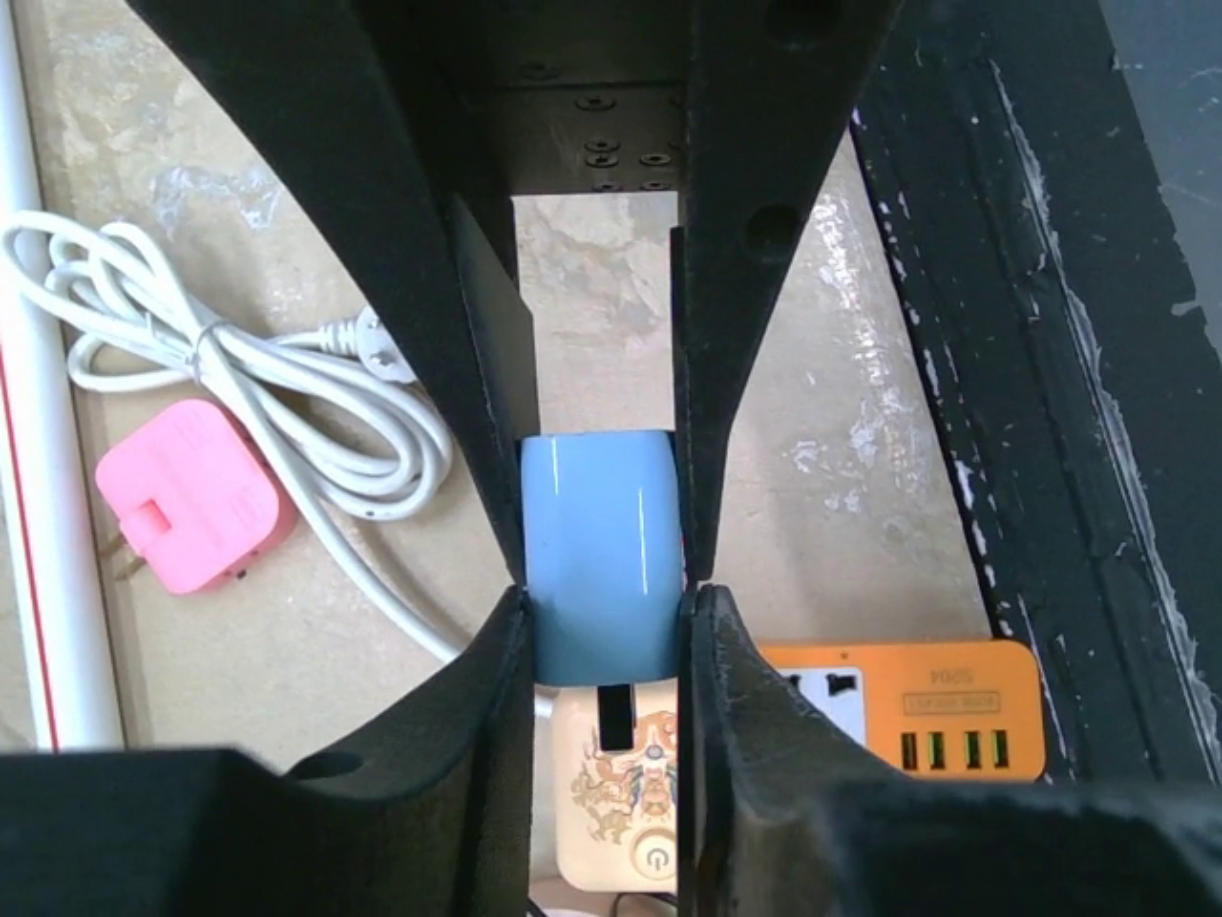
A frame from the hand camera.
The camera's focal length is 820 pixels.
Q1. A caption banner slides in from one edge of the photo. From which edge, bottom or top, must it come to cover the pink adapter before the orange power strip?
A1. top

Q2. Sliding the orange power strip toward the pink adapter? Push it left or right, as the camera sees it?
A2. left

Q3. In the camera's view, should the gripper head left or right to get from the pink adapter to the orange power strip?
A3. right

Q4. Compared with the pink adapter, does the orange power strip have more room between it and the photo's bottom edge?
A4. no

